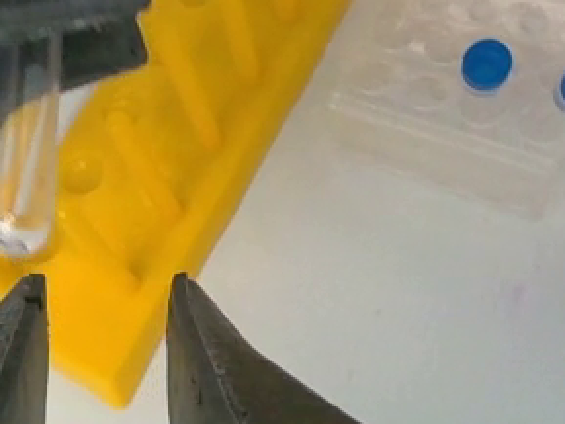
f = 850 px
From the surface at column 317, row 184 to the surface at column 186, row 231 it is 5.3 cm.
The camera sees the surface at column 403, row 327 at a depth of 29.7 cm.
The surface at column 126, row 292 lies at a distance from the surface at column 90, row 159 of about 5.9 cm.
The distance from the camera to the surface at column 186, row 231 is 30.9 cm.
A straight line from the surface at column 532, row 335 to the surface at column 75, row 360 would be 15.3 cm long.
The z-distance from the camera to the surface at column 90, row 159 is 32.5 cm.
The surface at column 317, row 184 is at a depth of 32.5 cm.
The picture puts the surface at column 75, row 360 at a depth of 29.4 cm.
